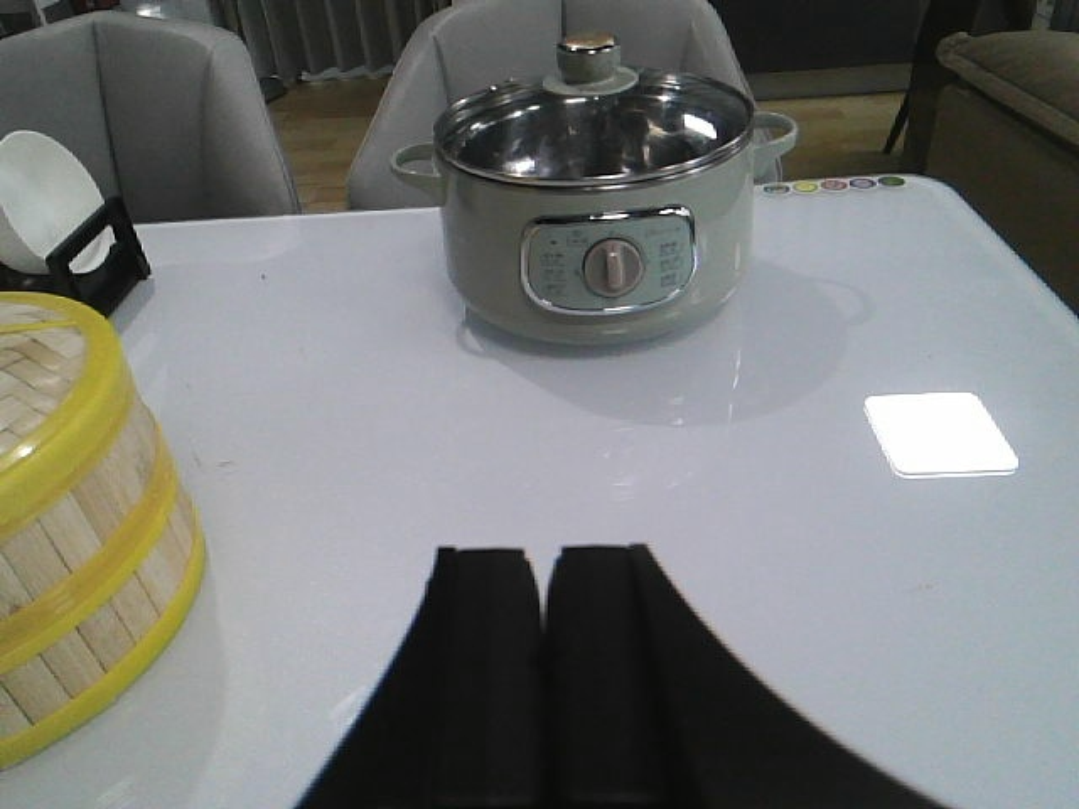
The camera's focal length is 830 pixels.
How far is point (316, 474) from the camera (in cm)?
53.6
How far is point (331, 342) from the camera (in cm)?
66.2
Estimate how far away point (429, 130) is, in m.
0.935
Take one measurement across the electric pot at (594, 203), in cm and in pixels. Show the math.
Real span ≈ 25.7 cm
Edge pixels: (435, 122), (740, 274)
Span in pixels = sqrt((740 - 435)^2 + (274 - 122)^2) = 341 px
